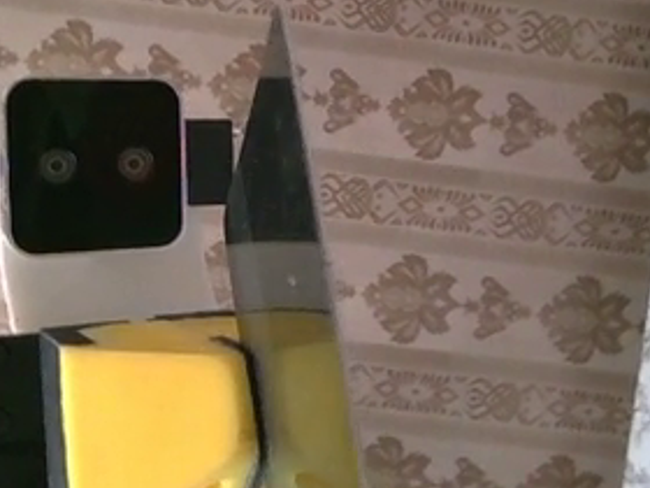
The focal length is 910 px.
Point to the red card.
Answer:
(282, 249)

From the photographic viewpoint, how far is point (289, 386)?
0.111m

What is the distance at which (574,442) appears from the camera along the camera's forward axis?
0.711m

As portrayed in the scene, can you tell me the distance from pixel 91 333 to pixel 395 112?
1.731ft

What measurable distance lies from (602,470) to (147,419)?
2.101 feet

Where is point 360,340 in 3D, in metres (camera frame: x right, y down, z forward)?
(0.027, 0.072, 0.694)

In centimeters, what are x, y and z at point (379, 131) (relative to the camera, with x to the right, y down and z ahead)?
(4.1, -8.5, 67.8)

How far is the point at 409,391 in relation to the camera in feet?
2.296

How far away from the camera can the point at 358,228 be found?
68.4cm

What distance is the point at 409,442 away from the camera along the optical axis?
70.4 centimetres

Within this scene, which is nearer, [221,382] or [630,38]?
[221,382]

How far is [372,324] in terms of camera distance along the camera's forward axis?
69.3 cm

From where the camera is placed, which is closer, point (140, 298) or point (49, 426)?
point (49, 426)

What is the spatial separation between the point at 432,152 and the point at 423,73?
0.195ft

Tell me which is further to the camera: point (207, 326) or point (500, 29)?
point (500, 29)

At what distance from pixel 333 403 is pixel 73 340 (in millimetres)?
83

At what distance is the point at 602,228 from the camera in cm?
69.5

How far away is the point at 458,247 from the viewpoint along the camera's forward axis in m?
0.690
